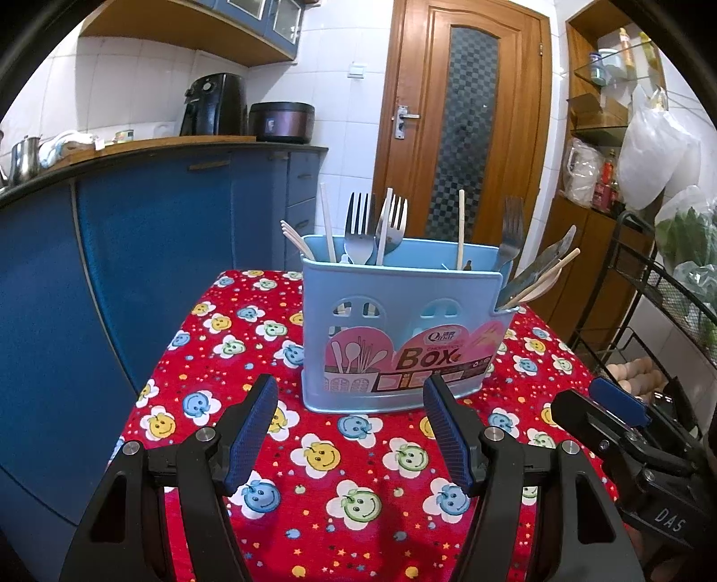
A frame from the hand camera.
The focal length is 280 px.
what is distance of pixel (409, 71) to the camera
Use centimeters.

Somewhere near 97.0 cm.

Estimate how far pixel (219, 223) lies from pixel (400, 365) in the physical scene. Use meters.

It comes to 0.680 m.

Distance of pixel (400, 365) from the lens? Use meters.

Roughly 0.212 m.

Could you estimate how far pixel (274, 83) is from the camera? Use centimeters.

Pixel (274, 83) sits about 111.7 cm away.

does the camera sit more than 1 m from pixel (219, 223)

No.

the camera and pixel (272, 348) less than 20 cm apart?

No.

